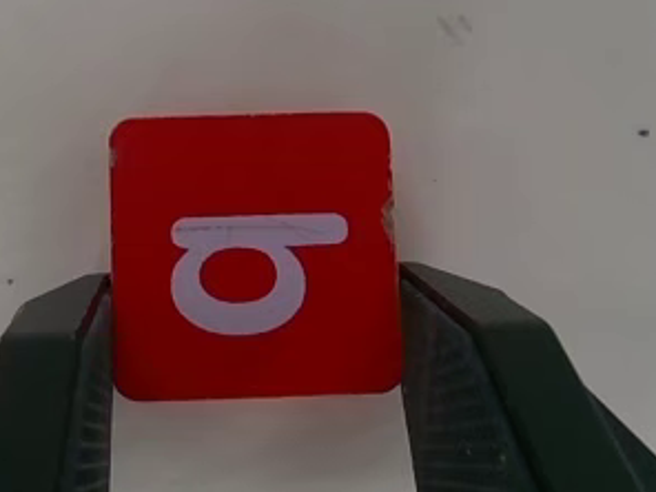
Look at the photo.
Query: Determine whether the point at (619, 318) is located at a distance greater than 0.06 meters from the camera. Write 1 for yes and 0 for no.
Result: 1
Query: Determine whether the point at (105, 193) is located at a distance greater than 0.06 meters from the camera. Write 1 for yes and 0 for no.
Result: 1
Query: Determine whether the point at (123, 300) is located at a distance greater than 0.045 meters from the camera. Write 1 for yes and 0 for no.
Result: 1
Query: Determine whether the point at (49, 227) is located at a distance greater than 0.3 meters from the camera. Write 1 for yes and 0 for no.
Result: 0
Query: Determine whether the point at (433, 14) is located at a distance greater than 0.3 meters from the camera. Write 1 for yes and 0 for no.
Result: 0
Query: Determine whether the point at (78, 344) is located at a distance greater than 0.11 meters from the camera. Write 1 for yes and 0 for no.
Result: 0
